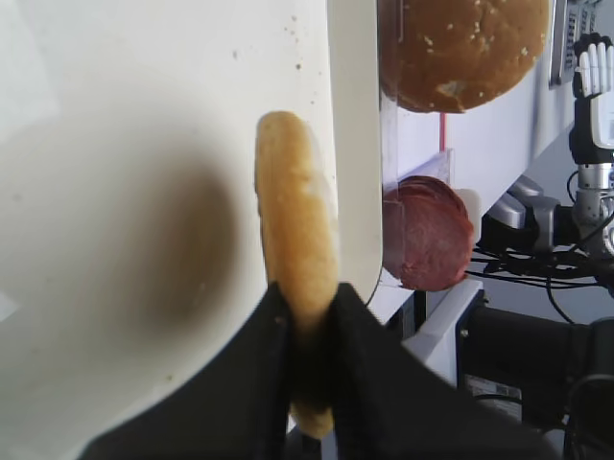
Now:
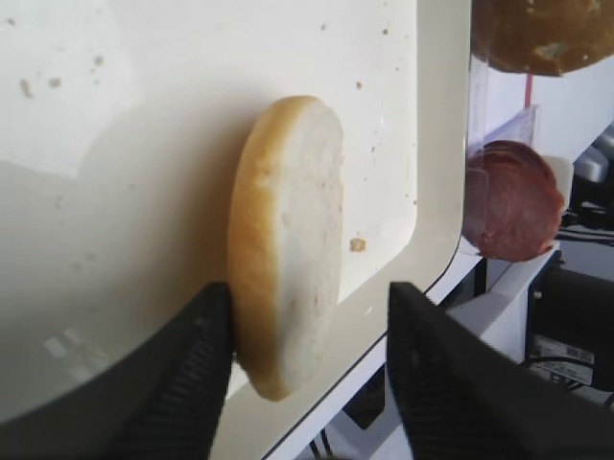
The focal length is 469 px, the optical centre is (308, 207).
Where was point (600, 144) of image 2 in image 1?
[517, 193]
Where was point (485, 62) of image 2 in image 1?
[395, 100]
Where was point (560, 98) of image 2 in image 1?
[473, 145]
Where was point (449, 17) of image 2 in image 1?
[358, 56]
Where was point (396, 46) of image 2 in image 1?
[309, 80]
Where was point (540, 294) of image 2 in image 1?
[467, 332]
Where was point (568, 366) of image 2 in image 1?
[499, 405]
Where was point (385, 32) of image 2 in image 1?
[298, 66]
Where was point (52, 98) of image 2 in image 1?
out of view
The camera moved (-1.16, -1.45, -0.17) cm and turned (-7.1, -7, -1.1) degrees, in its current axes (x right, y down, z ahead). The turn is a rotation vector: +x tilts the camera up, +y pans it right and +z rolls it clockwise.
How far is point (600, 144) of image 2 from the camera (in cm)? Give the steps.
Match in image 1: (517, 193)
Lens distortion: small
Corrected for the turn = (517, 193) rotated by (7.1, 7, 1.1) degrees = (594, 136)
Disparity in y = 136 - 144 = -8 px, too small to triangulate
Estimated depth: about 95.2 cm
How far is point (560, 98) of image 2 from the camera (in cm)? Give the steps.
Match in image 1: (473, 145)
Lens distortion: small
Corrected for the turn = (473, 145) rotated by (7.1, 7, 1.1) degrees = (548, 83)
Disparity in y = 83 - 98 = -15 px
Pixels from centre = 83 - 207 = -124 px
Depth = (focal length * move down - pixels from centre * move ahead) / disparity = (469 * (-1.45) - (-124) * (-0.17)) / (-15) = (-680.05 - 21.08) / (-15) = -701.13 / (-15) = 46.7 cm
